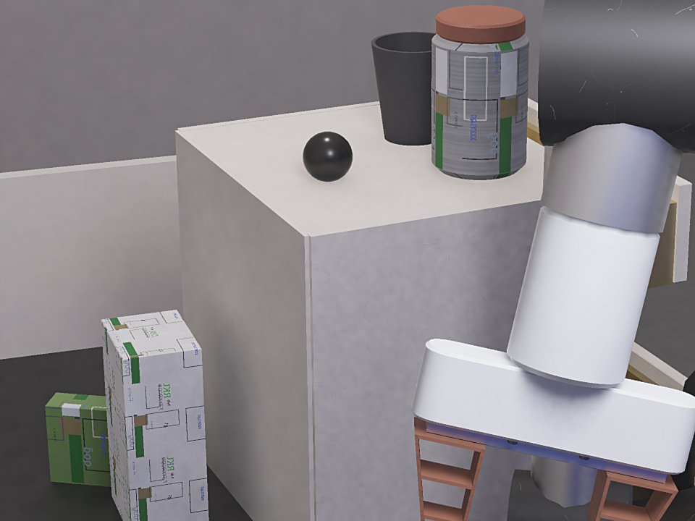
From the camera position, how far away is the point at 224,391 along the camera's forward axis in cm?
164.4

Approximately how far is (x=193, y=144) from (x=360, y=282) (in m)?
0.259

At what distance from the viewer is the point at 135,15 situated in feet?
13.463

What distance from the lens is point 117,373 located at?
1.560 meters

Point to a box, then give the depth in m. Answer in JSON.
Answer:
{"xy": [155, 417], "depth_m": 1.558}

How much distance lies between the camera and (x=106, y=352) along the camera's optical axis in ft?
5.262

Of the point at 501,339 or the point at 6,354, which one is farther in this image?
the point at 6,354

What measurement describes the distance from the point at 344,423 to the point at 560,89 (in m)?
0.667

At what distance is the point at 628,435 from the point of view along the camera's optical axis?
88.3 centimetres

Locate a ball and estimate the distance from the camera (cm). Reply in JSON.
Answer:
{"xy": [327, 156], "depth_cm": 150.0}

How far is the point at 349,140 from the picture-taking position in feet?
5.340

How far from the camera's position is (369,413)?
1.477 meters

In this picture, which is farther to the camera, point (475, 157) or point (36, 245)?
point (36, 245)

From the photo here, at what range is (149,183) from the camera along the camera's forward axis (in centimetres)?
214.9

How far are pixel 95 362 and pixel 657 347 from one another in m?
1.778

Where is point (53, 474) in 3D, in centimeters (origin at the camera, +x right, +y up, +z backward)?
(-25.8, -18.8, -169.1)

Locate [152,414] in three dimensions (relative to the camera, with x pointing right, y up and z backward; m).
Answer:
(-0.158, -0.124, -1.556)

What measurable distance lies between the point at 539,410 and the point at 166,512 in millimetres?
760

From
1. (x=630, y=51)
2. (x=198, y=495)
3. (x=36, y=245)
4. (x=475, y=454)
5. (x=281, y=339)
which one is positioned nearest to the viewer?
(x=630, y=51)
